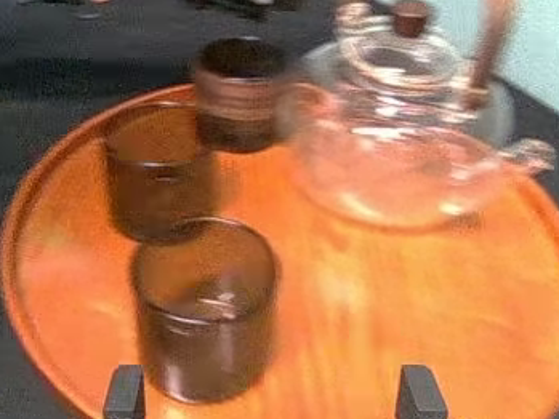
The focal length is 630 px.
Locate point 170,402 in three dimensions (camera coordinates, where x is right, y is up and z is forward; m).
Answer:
(-0.049, -0.087, 0.285)

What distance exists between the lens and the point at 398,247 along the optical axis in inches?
14.83

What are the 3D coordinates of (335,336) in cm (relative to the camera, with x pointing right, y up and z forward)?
(2.8, -6.4, 32.2)

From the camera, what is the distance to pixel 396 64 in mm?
363

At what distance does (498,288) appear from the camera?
0.355m

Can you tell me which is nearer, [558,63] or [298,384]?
[298,384]

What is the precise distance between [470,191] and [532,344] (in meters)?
0.088

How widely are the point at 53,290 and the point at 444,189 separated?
0.221 metres

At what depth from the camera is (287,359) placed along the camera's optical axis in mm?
309

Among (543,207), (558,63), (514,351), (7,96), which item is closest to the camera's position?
(514,351)

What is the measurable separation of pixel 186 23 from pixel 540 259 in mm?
396

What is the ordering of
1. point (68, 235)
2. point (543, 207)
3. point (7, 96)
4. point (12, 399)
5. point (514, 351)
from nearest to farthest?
1. point (12, 399)
2. point (514, 351)
3. point (68, 235)
4. point (543, 207)
5. point (7, 96)

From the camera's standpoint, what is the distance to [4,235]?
1.122ft

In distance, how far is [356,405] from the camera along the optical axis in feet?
0.959

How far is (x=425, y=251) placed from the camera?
14.74 inches

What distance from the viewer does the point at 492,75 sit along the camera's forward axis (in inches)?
12.93

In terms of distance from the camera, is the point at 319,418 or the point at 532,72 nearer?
the point at 319,418

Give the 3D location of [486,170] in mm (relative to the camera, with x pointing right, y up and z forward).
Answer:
(113, 22, 351)

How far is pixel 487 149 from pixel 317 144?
9.7cm

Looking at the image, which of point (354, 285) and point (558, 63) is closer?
point (354, 285)

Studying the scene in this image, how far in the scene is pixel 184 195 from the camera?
348mm

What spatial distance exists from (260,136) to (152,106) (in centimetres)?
8.2

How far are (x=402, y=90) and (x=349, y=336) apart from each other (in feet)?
0.459
